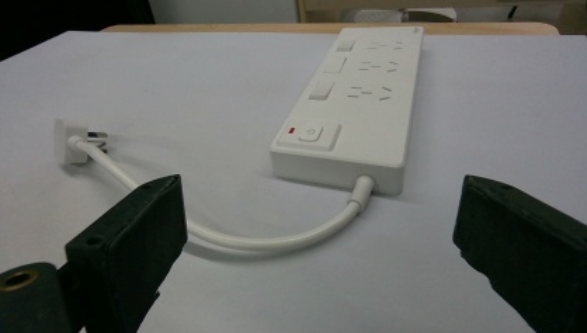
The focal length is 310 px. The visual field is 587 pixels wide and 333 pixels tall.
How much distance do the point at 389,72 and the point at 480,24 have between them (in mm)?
257

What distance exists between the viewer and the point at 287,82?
0.32 m

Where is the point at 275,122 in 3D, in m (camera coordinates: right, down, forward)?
(-0.015, -0.038, 0.266)

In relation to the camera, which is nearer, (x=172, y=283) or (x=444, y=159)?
(x=172, y=283)

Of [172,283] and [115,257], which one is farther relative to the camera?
[172,283]

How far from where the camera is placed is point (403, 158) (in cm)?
17.9

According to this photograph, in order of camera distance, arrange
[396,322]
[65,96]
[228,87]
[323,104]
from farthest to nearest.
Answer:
[65,96], [228,87], [323,104], [396,322]

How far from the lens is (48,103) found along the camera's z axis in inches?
14.44

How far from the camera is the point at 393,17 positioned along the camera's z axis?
5.762 ft

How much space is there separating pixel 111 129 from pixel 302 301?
0.839 ft

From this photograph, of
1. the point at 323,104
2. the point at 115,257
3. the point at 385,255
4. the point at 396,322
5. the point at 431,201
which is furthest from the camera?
the point at 323,104

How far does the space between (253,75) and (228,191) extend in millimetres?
175

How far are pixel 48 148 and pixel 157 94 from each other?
116 millimetres

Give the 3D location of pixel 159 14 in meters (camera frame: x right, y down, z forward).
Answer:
(-0.760, -0.861, 1.715)

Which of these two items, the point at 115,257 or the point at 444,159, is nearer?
the point at 115,257

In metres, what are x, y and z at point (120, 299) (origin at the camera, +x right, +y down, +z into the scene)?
(-0.036, 0.027, 0.062)

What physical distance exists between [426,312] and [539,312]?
7.7 centimetres

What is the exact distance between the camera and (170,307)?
0.16 metres

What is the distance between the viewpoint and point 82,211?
21.7 centimetres

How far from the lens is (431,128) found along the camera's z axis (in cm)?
23.1

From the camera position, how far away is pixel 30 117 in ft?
1.13

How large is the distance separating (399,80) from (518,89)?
105mm

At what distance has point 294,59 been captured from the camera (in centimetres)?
35.5
